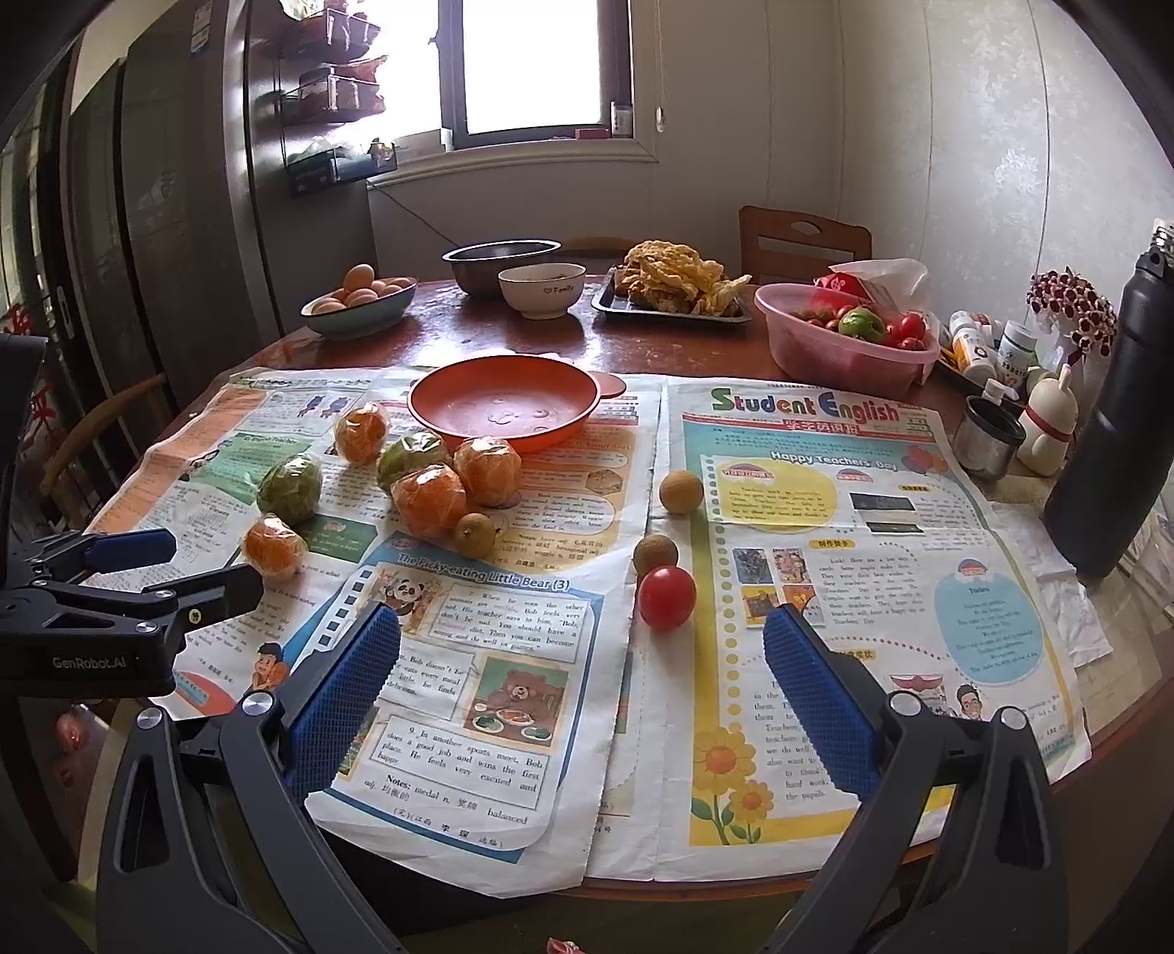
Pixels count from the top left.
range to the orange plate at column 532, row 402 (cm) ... 36.9
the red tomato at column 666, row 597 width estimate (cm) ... 2.6
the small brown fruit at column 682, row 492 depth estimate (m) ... 0.254
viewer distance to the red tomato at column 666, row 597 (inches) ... 7.7
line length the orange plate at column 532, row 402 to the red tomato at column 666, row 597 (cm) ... 22.5
